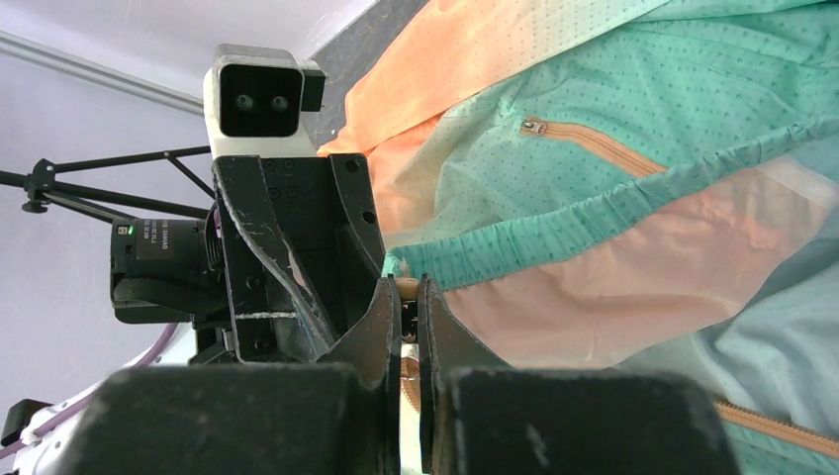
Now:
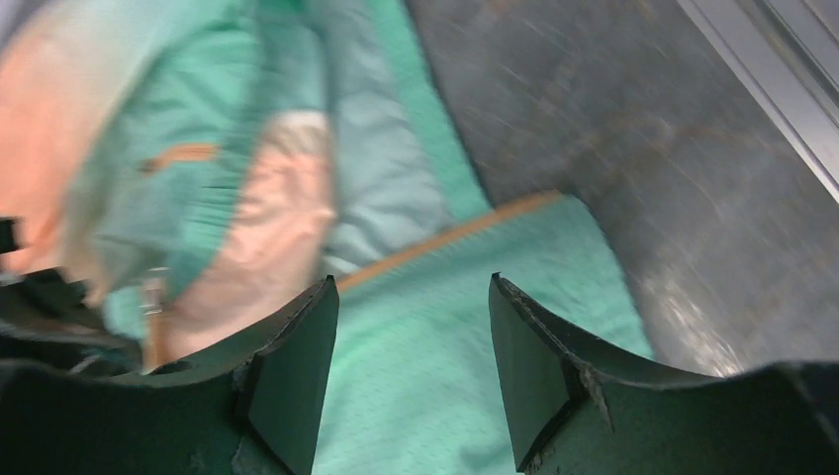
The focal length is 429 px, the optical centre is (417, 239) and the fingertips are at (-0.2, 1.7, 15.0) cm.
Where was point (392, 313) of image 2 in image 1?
out of view
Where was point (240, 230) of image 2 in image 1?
[606, 256]
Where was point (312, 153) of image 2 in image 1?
[773, 227]
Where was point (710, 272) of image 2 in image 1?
out of view
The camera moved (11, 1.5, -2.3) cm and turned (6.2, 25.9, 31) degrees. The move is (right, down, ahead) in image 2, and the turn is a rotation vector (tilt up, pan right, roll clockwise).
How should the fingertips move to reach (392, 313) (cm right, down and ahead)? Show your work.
In image 1: out of view, so can't triangulate
Estimated depth ≈ 23.3 cm
Right of the camera = (x - centre x) · depth / focal length = (392 - 417) · 23.3 / 429 = -1.4 cm
Down from the camera = (y - centre y) · depth / focal length = (313 - 239) · 23.3 / 429 = 4.0 cm
Offset = (right, down, depth) - fingertips = (-1.4, 4.0, 23.3) - (-0.2, 1.7, 15.0) = (-1.2, 2.3, 8.3) cm
Between the fingers? no
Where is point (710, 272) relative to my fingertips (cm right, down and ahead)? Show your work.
In image 1: out of view, so can't triangulate
Estimated depth ≈ 17.9 cm
Right of the camera ≈ 12.4 cm
Down from the camera ≈ 1.4 cm
Offset = (right, down, depth) - fingertips = (12.4, 1.4, 17.9) - (-0.2, 1.7, 15.0) = (12.6, -0.3, 2.9) cm
Between the fingers? no
